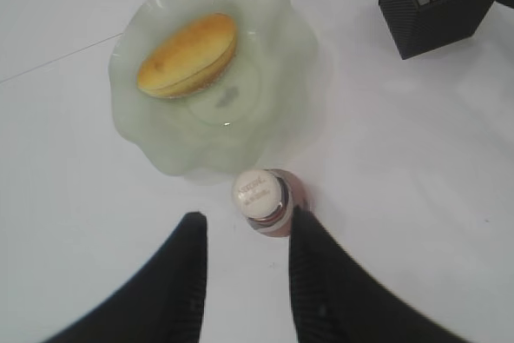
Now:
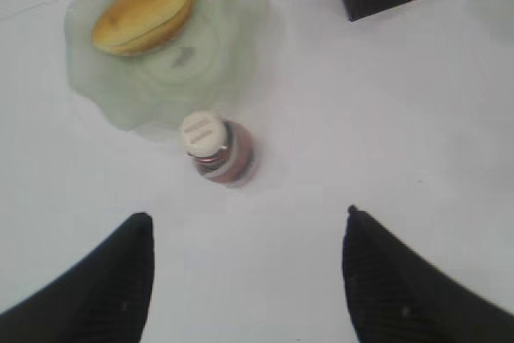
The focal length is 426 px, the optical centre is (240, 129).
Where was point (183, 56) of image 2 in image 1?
[227, 97]
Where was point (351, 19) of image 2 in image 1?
[403, 57]
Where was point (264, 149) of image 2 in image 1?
[313, 195]
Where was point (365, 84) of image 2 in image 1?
[420, 125]
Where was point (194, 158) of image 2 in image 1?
[248, 218]
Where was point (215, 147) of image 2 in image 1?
[271, 207]
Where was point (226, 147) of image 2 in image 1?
[281, 204]
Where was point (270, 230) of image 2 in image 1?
hidden
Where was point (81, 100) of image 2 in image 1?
[124, 142]
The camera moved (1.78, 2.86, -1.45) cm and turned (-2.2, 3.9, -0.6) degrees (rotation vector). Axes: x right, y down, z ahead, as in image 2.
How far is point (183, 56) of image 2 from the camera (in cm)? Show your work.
In image 1: (227, 97)
Lens distortion: small
Corrected for the turn = (227, 97) rotated by (2.2, -3.9, 0.6) degrees = (198, 80)
Disparity in y = 80 - 56 = 24 px
Pixels from centre = 80 - 129 = -49 px
Depth = (focal length * move down - pixels from centre * move ahead) / disparity = (426 * 2.86 - (-49) * (-1.45)) / 24 = (1218.36 - 71.05) / 24 = 1147.31 / 24 = 47.8 cm
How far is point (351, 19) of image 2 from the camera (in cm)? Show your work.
In image 1: (403, 57)
Lens distortion: small
Corrected for the turn = (403, 57) rotated by (2.2, -3.9, 0.6) degrees = (372, 43)
Disparity in y = 43 - 19 = 24 px
Pixels from centre = 43 - 129 = -86 px
Depth = (focal length * move down - pixels from centre * move ahead) / disparity = (426 * 2.86 - (-86) * (-1.45)) / 24 = (1218.36 - 124.7) / 24 = 1093.66 / 24 = 45.6 cm
